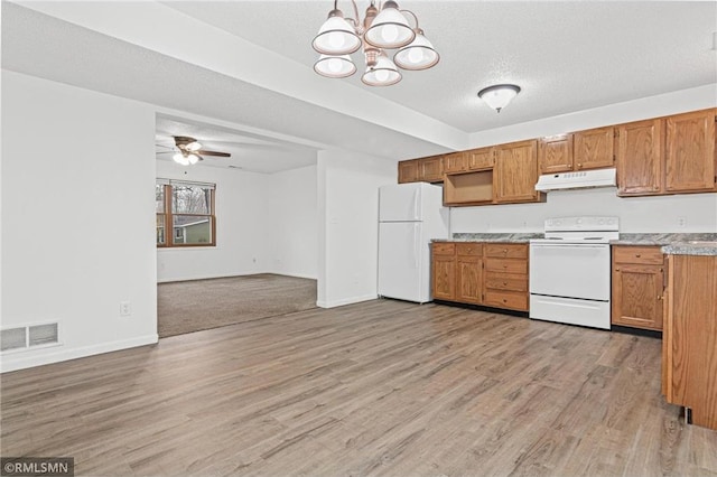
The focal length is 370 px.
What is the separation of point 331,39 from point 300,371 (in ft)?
7.38

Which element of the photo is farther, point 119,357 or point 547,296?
point 547,296

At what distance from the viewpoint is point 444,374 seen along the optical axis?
8.99ft

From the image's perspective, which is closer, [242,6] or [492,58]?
[242,6]

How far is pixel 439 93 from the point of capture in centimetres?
394

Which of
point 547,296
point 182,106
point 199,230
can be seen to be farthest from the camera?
point 199,230

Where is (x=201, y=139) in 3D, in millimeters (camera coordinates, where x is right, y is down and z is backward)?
(-2418, -1523, -5707)

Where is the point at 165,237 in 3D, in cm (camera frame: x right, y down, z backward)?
(-402, -1, -773)

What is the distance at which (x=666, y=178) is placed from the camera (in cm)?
385

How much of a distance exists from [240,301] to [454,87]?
4.07 metres

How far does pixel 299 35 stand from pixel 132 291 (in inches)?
104

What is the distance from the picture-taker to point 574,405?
225cm

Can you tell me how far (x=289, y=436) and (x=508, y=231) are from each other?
4.39 metres

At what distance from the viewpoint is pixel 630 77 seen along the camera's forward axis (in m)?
3.55

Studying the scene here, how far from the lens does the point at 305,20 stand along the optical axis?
2613 mm

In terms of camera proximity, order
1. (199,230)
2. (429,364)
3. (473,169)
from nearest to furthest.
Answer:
(429,364) < (473,169) < (199,230)

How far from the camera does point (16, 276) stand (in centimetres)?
280

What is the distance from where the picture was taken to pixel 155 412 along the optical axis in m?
2.14

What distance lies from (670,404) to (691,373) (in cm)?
31

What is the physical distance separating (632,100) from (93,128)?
541 centimetres

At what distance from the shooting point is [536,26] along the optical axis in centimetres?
269

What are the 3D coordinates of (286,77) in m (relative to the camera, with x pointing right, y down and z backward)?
(-0.62, -1.37, -3.17)

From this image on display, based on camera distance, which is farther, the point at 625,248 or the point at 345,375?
the point at 625,248
